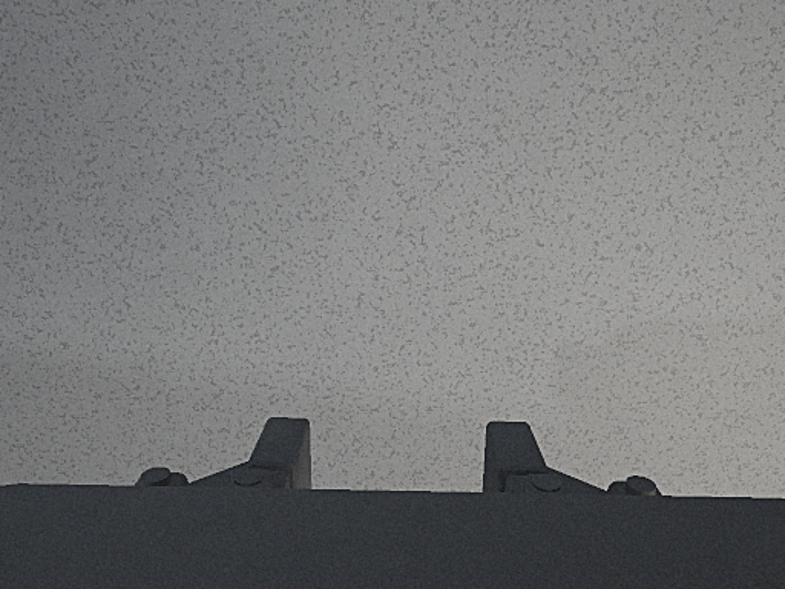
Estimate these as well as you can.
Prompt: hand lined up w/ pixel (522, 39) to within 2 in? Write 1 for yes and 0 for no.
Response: 0

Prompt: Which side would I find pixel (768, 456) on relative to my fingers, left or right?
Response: Right

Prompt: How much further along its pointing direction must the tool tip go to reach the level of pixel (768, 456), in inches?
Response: 3.6 in

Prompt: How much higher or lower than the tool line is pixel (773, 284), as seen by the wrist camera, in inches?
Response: Up: 0.6 in

